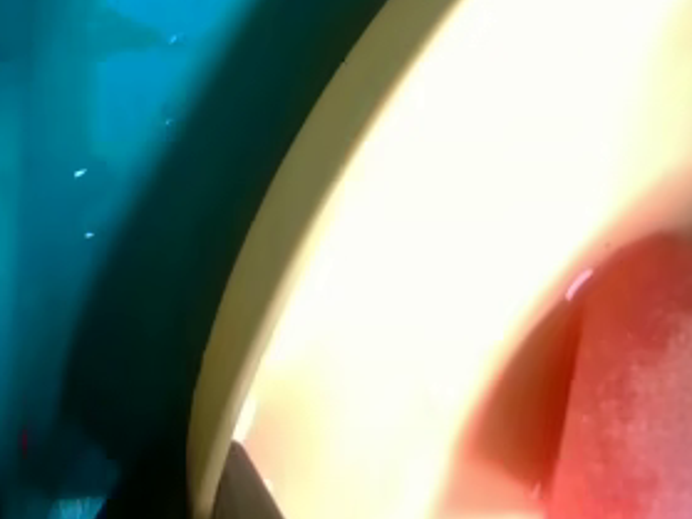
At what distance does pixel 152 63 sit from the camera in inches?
3.14

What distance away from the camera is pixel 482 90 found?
10.2 centimetres

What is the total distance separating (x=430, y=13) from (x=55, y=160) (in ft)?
0.144

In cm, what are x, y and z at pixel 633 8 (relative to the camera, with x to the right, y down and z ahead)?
(3.6, -3.2, 11.0)

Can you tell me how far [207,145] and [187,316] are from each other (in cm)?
2.2

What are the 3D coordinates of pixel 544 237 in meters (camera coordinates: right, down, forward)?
(0.027, -0.003, 0.121)

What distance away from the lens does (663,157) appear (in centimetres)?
12.7

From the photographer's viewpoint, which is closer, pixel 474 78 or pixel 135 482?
pixel 135 482

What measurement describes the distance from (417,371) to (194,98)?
0.178 feet

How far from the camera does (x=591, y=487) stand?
0.395ft

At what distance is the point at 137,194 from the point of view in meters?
0.086

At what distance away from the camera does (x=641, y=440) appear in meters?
0.118

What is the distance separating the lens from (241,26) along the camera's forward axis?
83 mm

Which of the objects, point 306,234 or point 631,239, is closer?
point 306,234

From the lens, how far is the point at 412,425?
0.405 feet

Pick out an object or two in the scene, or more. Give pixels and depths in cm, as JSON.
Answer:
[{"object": "sponge", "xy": [670, 440], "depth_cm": 11.7}]

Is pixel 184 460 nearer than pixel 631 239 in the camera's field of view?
Yes
